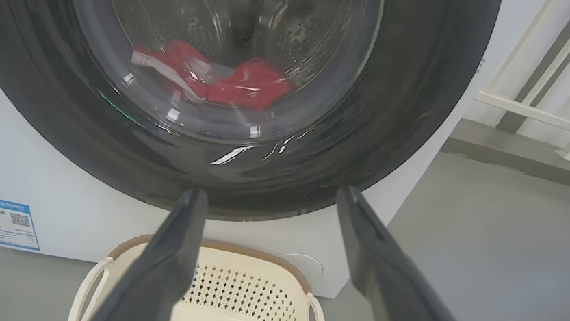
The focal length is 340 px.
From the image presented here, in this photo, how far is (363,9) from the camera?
0.339 m

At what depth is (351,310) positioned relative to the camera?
2.113ft

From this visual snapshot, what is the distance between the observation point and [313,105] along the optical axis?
15.88 inches

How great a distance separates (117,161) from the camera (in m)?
0.371

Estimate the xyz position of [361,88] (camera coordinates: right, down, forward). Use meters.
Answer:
(0.079, -0.074, 0.345)

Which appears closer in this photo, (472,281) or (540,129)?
(472,281)

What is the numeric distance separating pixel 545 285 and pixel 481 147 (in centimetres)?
59.2

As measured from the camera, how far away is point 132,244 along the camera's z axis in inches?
18.16

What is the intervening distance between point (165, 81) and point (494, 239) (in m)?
0.965

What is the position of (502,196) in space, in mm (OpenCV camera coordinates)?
(730, 122, 1149)

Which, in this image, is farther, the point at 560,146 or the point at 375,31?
the point at 560,146

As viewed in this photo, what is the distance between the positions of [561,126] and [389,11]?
1517mm

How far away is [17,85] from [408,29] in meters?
0.386

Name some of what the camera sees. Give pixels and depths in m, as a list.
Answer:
- washing machine [29,164]: 0.414 m

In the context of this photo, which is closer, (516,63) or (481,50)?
(481,50)

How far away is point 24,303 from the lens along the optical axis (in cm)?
48.3

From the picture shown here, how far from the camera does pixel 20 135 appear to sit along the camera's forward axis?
15.18 inches

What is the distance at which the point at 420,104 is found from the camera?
343 mm
